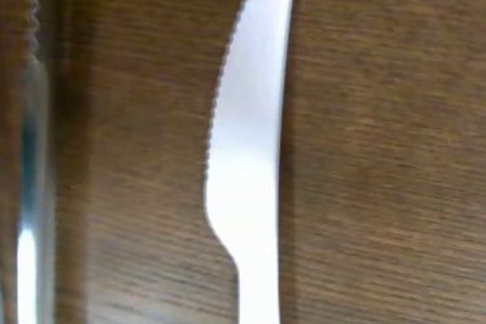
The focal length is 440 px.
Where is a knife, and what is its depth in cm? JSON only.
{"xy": [245, 121], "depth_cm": 13.2}
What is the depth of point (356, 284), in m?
0.136
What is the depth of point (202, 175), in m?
0.138
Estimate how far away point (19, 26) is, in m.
0.139
